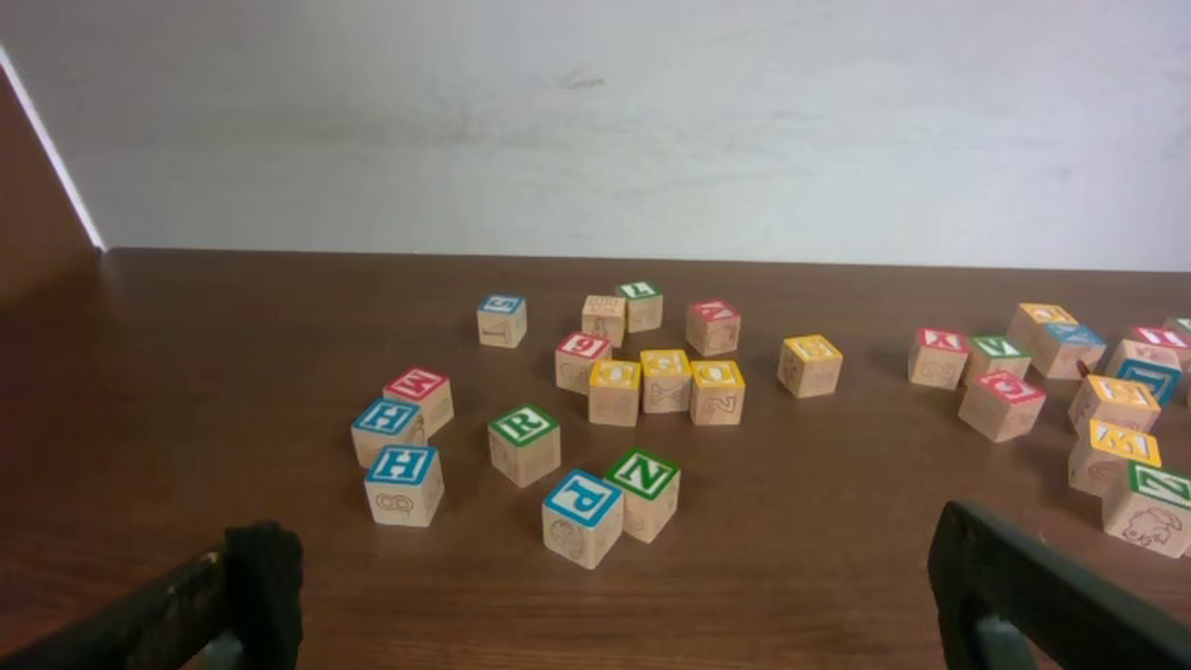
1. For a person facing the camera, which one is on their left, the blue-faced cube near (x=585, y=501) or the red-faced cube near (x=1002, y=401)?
the red-faced cube
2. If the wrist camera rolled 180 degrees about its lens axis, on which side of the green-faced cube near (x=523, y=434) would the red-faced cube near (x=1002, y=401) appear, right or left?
left
